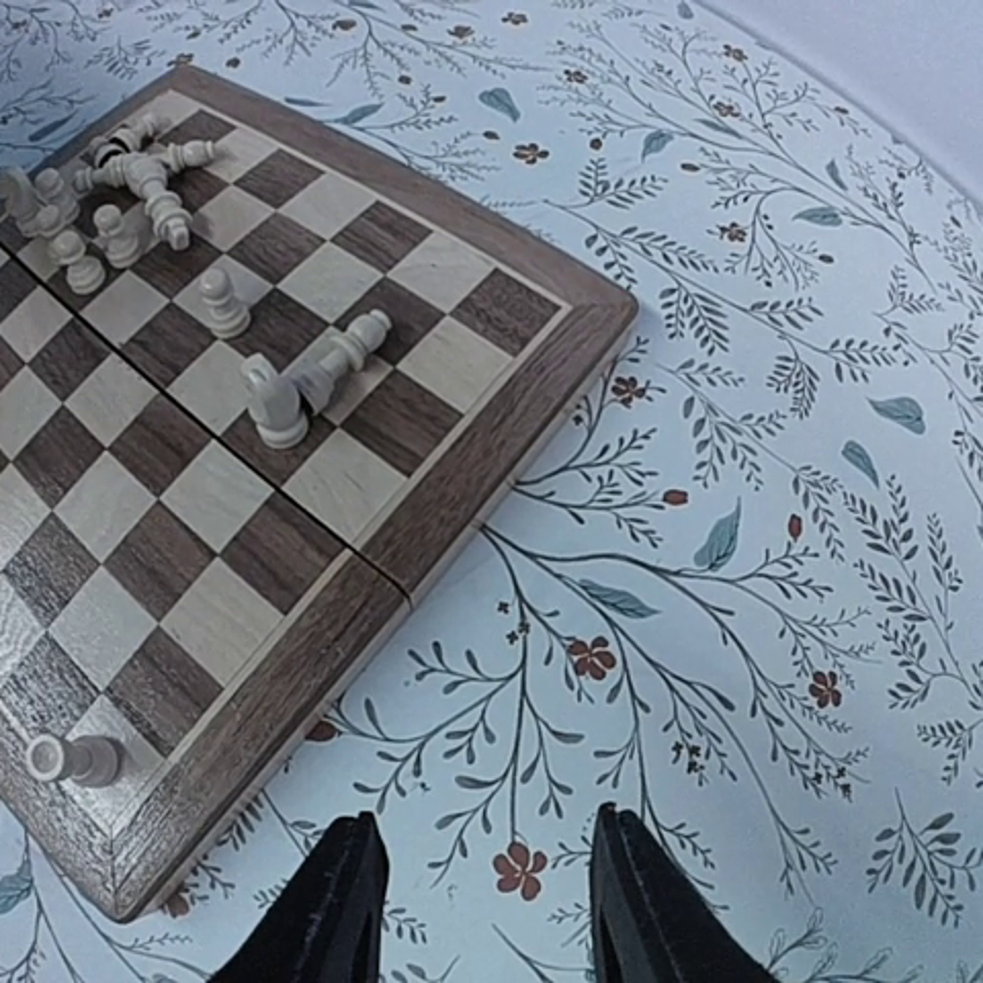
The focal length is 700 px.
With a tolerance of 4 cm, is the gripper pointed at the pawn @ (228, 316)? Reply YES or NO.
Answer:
NO
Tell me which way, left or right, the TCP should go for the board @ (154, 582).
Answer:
My answer: left.
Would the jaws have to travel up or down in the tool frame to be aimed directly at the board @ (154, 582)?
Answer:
The gripper should go down.
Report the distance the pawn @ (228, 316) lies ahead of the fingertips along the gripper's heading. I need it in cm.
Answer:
Roughly 18 cm ahead of the tips.
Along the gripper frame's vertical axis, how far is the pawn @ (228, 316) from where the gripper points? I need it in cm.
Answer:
It's 4 cm up.
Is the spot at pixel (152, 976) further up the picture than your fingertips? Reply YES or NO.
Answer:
NO.
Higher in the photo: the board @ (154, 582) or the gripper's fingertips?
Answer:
The board @ (154, 582) is higher in the photo.
